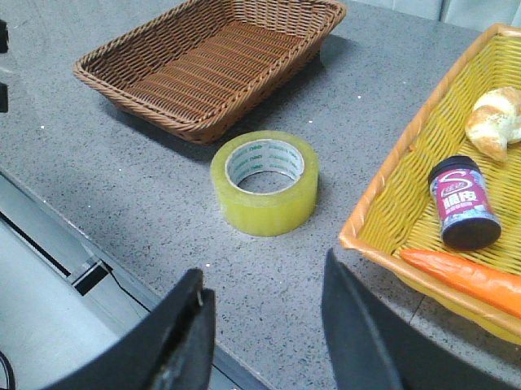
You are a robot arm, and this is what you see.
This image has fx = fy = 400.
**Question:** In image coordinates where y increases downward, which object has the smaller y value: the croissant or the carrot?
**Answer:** the croissant

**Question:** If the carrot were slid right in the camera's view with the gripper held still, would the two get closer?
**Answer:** no

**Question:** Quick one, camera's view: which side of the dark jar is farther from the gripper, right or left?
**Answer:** right

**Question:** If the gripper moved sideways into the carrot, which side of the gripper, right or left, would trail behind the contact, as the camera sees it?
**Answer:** left

